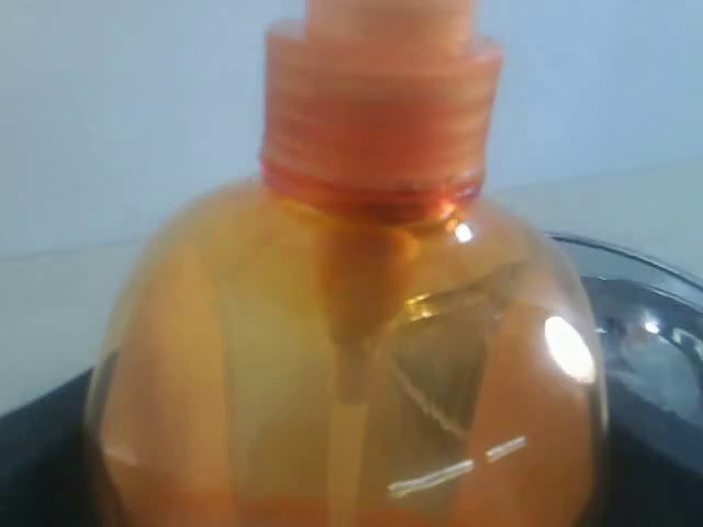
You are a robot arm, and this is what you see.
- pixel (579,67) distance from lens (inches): 23.5
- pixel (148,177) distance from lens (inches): 21.1
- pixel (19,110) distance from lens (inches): 18.9
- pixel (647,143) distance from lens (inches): 26.3
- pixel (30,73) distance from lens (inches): 18.4
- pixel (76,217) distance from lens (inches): 21.2
